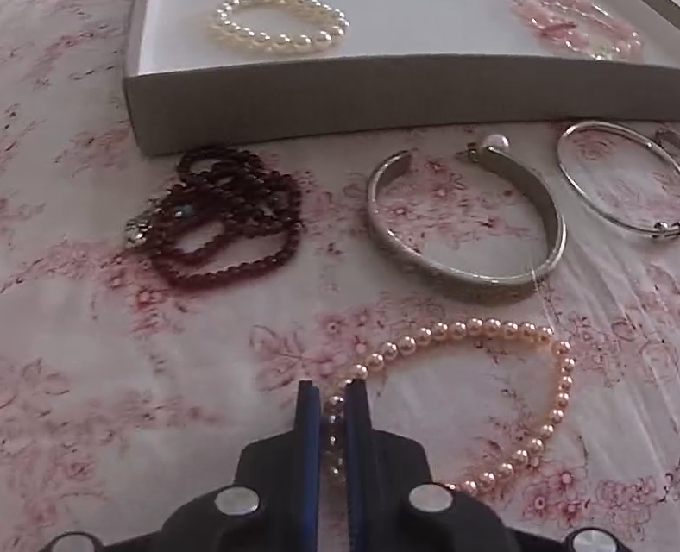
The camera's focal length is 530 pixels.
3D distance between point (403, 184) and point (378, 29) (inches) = 4.6
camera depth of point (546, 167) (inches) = 7.6
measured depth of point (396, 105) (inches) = 7.4
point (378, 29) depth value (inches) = 9.9
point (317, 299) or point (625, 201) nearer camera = point (317, 299)
